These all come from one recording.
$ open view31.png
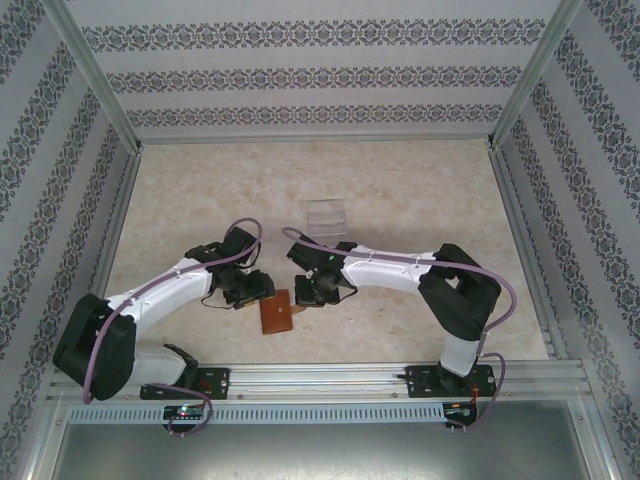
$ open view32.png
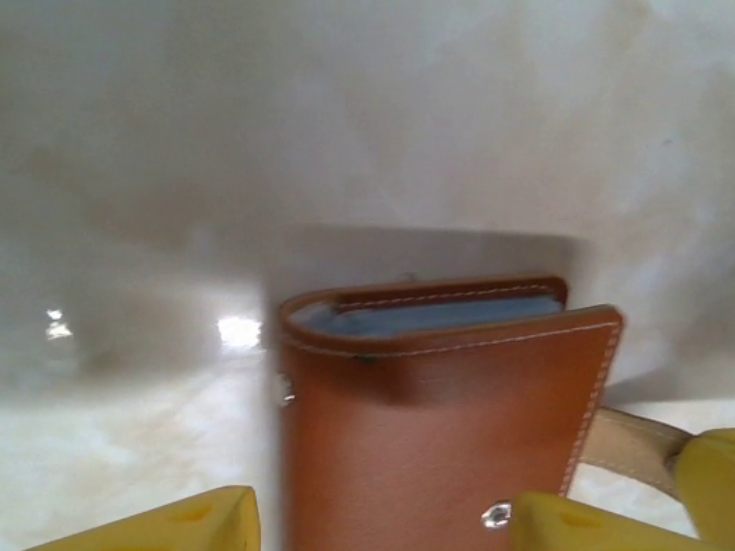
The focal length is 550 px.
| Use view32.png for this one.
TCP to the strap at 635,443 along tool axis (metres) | 0.058 |
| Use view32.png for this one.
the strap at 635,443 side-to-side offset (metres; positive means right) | +0.073 |
